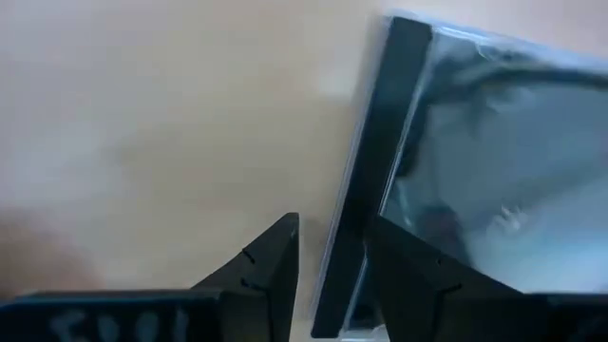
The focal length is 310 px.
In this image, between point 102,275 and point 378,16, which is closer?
point 378,16

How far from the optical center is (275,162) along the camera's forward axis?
0.326ft

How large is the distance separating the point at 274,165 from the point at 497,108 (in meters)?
0.071

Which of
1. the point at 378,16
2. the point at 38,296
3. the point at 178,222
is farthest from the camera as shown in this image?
the point at 178,222

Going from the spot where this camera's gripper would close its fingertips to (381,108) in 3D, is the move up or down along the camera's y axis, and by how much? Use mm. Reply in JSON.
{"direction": "up", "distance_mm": 39}

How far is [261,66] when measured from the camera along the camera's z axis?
8.6 cm

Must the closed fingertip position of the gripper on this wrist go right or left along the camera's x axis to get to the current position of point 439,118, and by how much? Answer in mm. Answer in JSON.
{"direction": "right", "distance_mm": 31}

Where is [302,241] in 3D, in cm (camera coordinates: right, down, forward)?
(-0.2, 2.5, 11.2)

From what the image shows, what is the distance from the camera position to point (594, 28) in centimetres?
8.7

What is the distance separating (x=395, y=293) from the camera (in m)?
0.080

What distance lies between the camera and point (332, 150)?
98 millimetres

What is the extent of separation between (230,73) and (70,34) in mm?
42

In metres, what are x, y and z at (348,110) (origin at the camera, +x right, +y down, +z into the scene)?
(0.012, -0.019, 0.093)

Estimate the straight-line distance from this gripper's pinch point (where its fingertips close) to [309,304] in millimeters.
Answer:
40

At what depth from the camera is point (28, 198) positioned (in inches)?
3.93

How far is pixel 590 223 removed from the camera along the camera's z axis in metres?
0.112

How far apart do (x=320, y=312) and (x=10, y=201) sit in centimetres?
11.5

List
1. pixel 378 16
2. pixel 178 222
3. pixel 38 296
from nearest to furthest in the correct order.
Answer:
1. pixel 38 296
2. pixel 378 16
3. pixel 178 222

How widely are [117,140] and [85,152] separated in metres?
0.011

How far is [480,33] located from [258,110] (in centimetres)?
6.5

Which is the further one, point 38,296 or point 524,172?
point 524,172

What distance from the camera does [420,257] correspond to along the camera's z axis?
73mm

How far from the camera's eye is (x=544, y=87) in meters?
0.091

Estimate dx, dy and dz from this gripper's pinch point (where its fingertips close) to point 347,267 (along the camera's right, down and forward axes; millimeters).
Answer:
(5, 16, 5)

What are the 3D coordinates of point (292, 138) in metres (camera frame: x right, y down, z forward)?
(-0.005, -0.011, 0.096)

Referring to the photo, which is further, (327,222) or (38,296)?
(327,222)

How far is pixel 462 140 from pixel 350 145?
36mm
